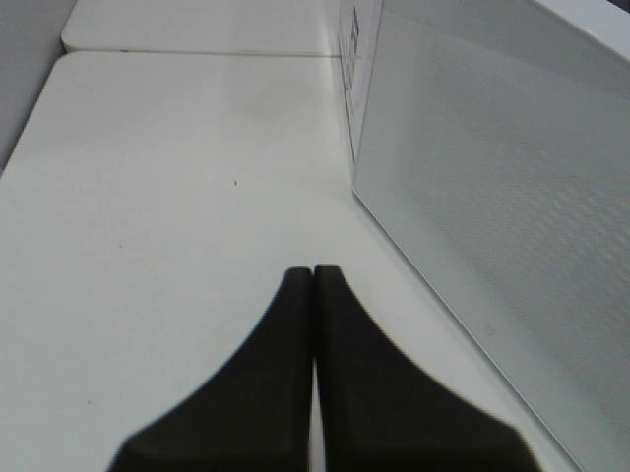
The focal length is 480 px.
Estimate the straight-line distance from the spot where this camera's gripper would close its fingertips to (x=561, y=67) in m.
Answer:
0.180

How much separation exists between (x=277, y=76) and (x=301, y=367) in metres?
0.569

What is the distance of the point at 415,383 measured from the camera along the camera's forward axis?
2.80 inches

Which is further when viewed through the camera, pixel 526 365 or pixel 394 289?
pixel 394 289

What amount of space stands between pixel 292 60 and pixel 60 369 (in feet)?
1.461

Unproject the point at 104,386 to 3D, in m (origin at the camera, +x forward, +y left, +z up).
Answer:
(0.356, 0.151, -0.125)

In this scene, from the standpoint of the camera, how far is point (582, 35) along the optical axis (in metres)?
0.211

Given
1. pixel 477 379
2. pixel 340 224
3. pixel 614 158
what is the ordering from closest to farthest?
1. pixel 614 158
2. pixel 477 379
3. pixel 340 224

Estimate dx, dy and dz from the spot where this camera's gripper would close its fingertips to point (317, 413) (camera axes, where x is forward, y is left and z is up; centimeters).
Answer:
(22.6, -0.3, -11.0)

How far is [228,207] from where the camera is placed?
46.9cm

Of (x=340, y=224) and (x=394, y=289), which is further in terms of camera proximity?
(x=340, y=224)

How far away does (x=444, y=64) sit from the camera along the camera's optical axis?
293 millimetres

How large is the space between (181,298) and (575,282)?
0.948ft

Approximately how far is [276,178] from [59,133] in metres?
0.243

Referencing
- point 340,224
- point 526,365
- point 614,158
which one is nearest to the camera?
point 614,158

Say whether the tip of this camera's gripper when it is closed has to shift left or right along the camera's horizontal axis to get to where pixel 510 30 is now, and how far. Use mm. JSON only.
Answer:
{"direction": "right", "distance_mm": 96}

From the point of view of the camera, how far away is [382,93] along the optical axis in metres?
0.369

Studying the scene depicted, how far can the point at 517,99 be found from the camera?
0.255m

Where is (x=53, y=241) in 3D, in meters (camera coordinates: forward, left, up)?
(0.438, 0.232, -0.024)

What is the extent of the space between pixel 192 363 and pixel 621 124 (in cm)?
31.3

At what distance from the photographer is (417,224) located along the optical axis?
395 millimetres

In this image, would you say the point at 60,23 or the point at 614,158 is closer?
the point at 614,158

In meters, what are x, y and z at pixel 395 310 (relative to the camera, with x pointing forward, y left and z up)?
(0.404, -0.068, -0.080)

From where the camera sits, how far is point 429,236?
386mm

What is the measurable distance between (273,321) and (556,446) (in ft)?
1.099

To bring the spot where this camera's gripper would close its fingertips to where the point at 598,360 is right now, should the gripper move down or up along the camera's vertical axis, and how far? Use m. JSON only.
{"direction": "down", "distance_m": 0.050}

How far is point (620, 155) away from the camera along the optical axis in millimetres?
219
